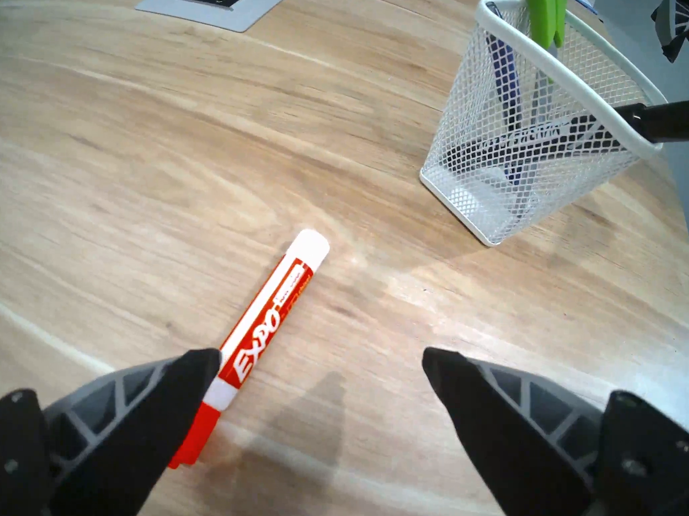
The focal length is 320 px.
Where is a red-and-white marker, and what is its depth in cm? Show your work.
Position in the image: (269, 331)
Edges: (226, 339), (258, 359)
Size in pixels = sqrt((258 - 226)^2 + (359 - 339)^2) = 38 px
Physical size ≈ 1.6 cm
Depth = focal length * physical size / size in pixels = 320 * 1.6 / 38 = 13.5 cm
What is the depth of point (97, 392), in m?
0.07
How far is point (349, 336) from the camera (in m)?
0.16
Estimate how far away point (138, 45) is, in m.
0.23
